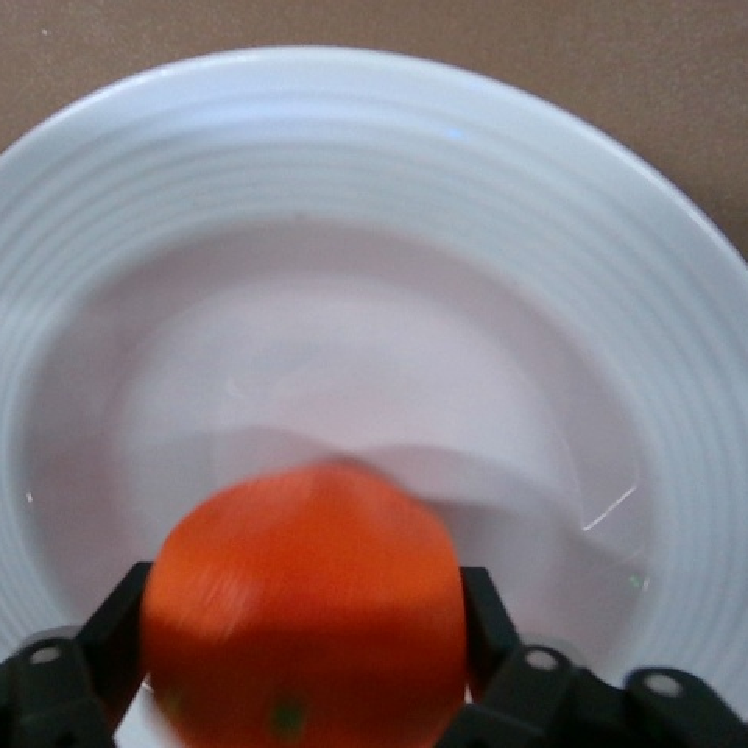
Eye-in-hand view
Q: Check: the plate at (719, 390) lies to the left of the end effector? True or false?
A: false
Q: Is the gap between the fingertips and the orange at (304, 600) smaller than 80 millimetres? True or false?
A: true
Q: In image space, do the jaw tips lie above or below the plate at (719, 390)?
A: below
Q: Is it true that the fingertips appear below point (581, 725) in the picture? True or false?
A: false
